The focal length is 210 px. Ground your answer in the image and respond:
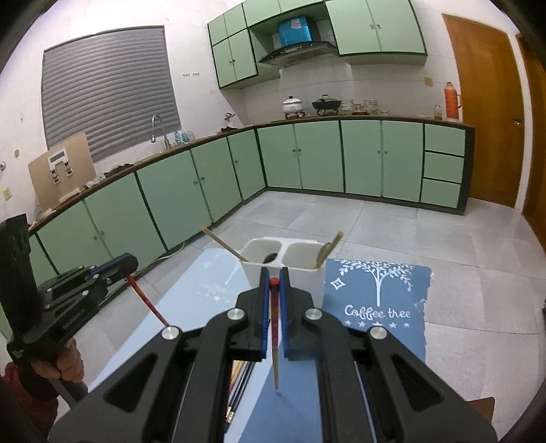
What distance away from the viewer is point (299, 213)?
1825mm

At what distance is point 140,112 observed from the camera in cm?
152.3

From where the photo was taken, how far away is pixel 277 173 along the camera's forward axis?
226.1cm

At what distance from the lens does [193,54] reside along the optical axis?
5.711 ft

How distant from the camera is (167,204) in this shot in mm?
1458

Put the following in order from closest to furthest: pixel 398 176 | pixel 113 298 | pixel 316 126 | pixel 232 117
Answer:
1. pixel 113 298
2. pixel 398 176
3. pixel 316 126
4. pixel 232 117

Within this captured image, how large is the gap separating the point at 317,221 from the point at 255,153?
1065 mm

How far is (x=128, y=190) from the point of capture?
1.19 meters

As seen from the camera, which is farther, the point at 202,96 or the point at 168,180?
the point at 202,96

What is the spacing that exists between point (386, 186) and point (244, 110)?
2120 millimetres

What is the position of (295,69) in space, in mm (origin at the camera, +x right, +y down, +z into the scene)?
(253, -1811, 1964)

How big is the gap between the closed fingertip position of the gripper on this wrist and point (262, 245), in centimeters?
27.5

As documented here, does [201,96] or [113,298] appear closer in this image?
[113,298]

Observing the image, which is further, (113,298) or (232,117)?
(232,117)

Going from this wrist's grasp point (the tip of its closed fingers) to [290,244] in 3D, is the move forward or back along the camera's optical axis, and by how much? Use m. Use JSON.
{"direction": "forward", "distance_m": 0.244}

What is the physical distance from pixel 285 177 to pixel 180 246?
1294 mm

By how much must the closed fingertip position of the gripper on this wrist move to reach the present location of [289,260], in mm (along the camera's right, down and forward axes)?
(26, 30, 233)

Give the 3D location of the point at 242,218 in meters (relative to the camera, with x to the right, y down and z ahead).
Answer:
(-0.293, -0.040, 1.926)

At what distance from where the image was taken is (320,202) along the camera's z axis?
193.0 cm

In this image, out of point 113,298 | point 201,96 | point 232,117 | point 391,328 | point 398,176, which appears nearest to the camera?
point 391,328

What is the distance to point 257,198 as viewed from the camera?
2.30 m

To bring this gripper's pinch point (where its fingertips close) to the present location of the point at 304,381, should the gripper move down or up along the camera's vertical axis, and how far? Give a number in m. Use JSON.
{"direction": "down", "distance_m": 0.209}

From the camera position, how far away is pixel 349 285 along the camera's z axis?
0.41 meters

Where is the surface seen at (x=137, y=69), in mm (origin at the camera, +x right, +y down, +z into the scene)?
(-1362, -1538, 1312)

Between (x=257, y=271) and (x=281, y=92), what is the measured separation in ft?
8.33

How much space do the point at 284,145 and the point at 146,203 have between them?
55.35 inches

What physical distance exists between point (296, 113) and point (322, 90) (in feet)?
1.46
